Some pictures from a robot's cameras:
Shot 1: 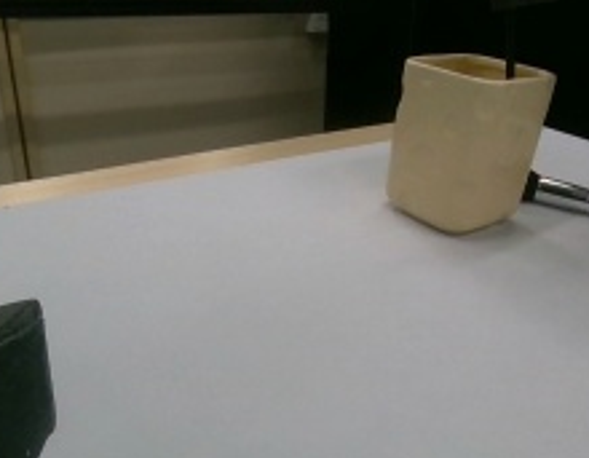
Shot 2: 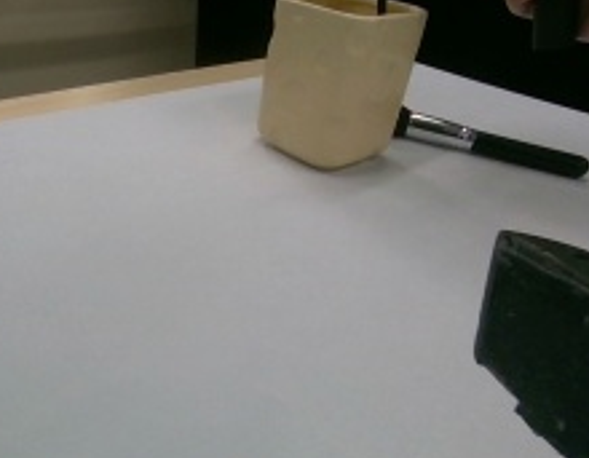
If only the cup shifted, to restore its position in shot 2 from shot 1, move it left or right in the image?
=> left
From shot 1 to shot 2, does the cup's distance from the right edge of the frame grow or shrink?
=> grow
